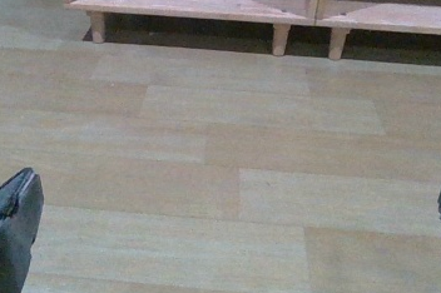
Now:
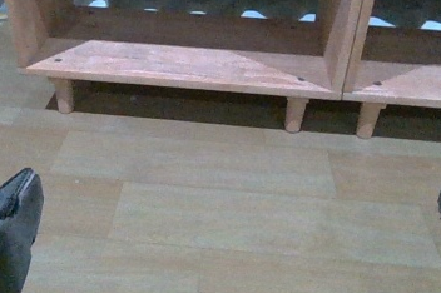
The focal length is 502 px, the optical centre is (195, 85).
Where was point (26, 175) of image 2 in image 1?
on the gripper
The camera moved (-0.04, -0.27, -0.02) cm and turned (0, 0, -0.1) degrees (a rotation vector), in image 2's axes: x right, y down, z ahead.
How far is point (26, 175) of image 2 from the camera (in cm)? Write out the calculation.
Match in image 1: it moves with the camera, so can't triangulate
Estimated depth ~ 9.4 cm
